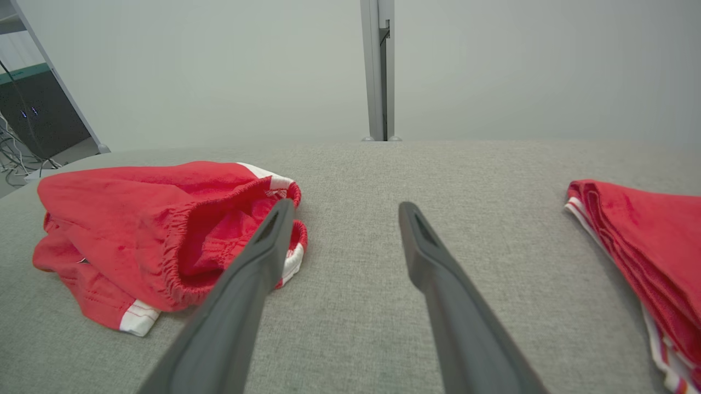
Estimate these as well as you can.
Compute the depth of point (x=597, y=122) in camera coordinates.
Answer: Approx. 55.4 cm.
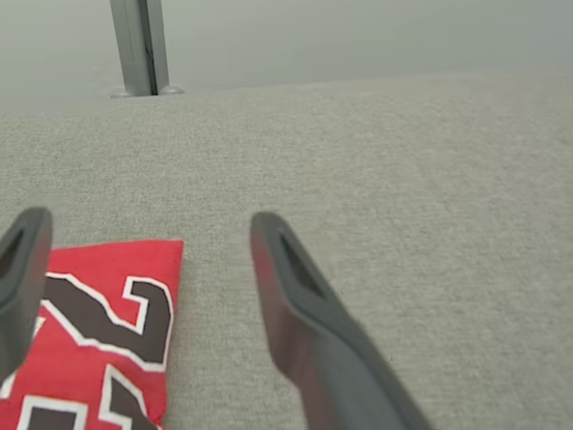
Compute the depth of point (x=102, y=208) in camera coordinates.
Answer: Approx. 25.4 cm.
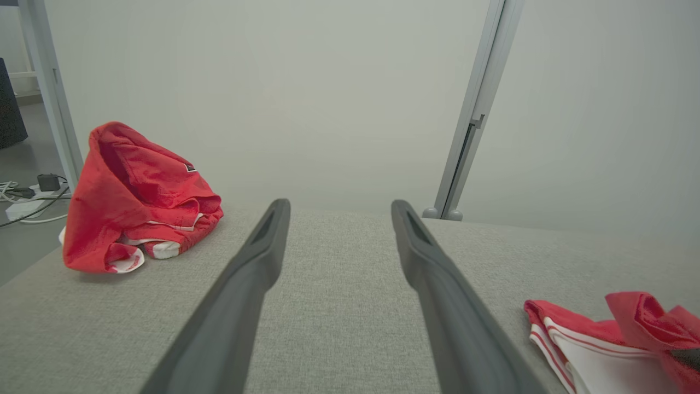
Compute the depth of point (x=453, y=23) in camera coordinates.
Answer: Approx. 55.3 cm.
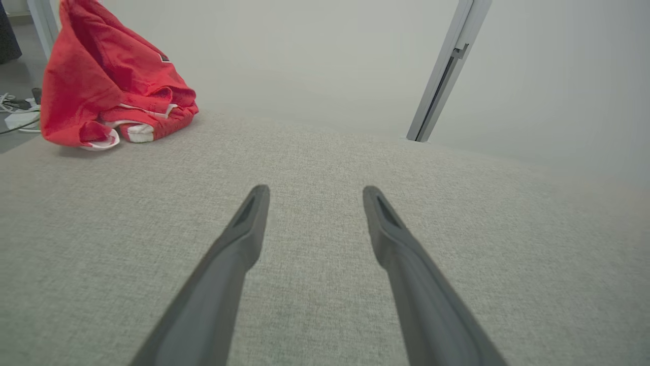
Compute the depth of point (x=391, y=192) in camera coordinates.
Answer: Approx. 26.2 cm.
